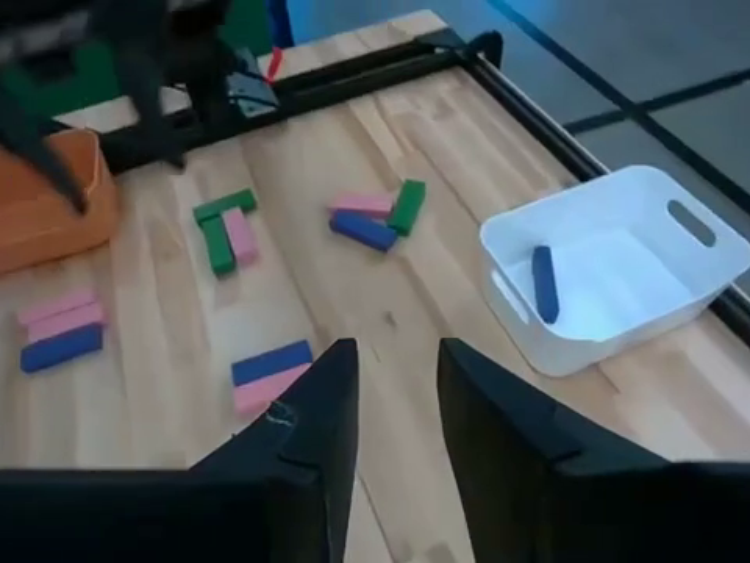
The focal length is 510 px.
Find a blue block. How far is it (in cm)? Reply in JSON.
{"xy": [260, 366], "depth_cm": 46.6}
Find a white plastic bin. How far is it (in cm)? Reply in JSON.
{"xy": [649, 252], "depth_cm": 51.3}
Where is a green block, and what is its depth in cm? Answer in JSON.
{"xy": [402, 219], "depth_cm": 56.0}
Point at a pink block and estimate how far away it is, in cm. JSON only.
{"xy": [235, 221], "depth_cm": 58.3}
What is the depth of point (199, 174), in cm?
66.2
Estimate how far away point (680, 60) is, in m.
2.164
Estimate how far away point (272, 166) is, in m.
0.657
